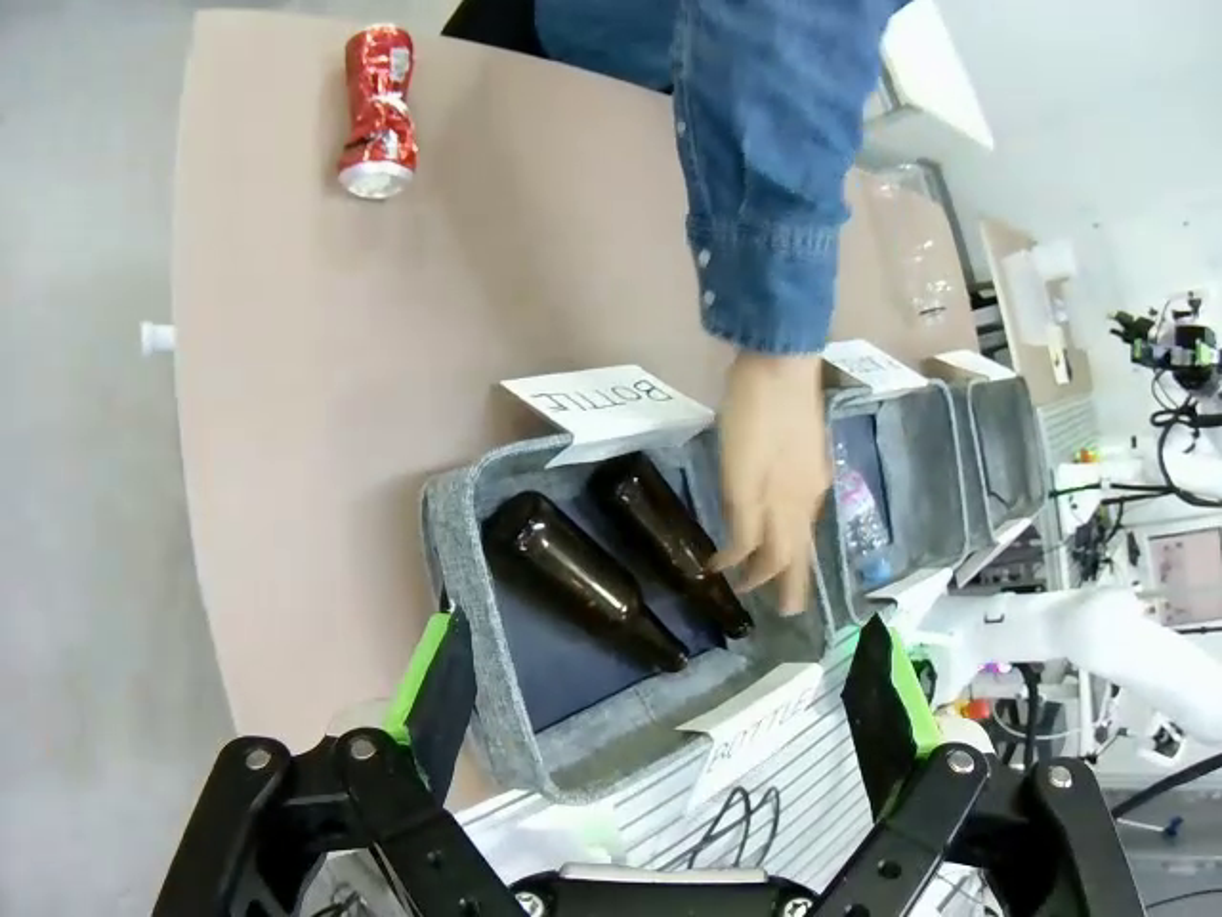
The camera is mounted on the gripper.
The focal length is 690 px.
Does the brown bottle @ (531,539) fit in 3in of space side to side?
(A) No (B) Yes
(B)

Give me the direct distance from the brown bottle @ (531,539) to the red can @ (379,56).
(A) 13.4in (B) 29.4in (C) 43.5in (D) 19.8in
(A)

Compute the depth of the red can in camera coordinates.
(A) 9.8in (B) 15.4in (C) 24.2in (D) 38.0in
(B)

